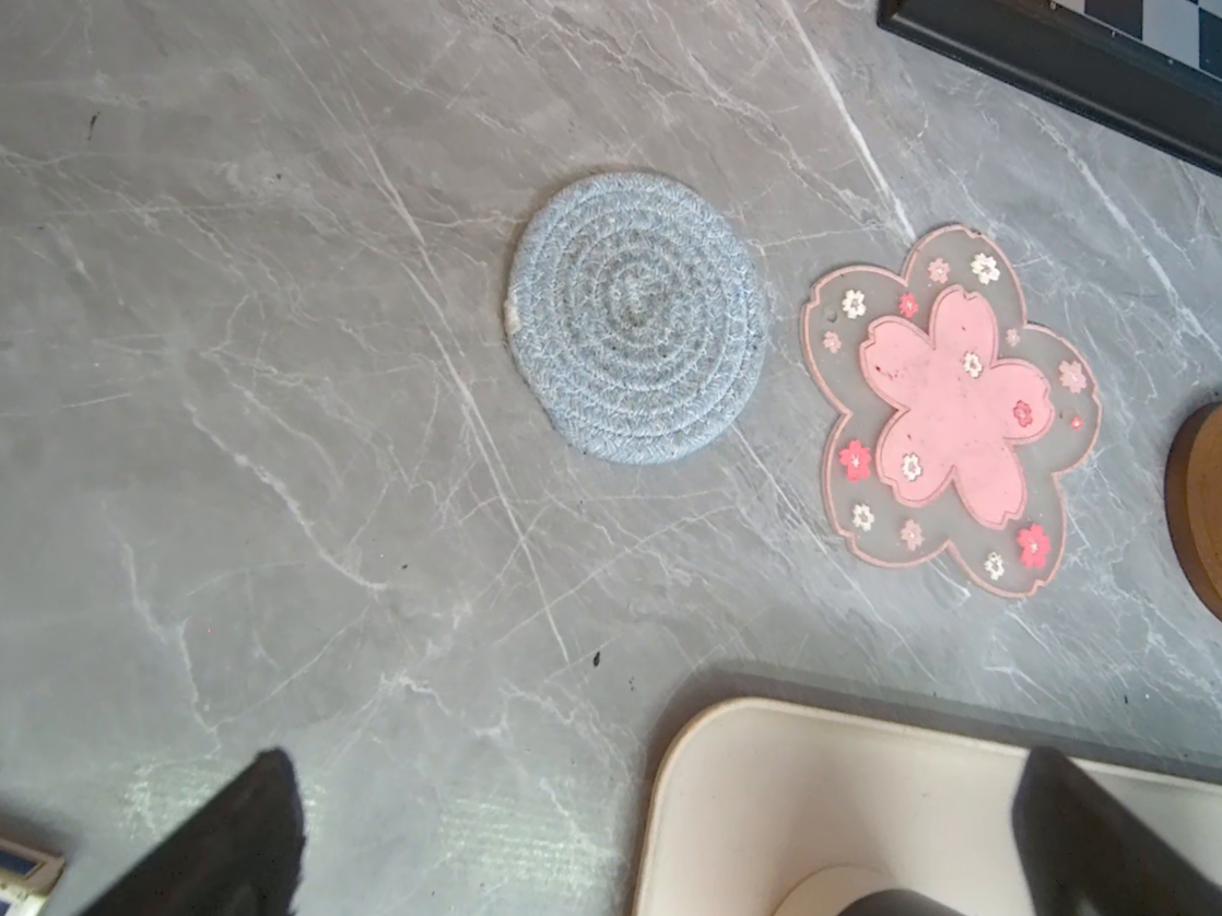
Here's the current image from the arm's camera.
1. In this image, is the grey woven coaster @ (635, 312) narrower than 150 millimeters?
Yes.
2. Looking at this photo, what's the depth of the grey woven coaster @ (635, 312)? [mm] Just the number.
284
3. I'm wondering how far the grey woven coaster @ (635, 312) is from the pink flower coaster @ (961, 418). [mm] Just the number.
153
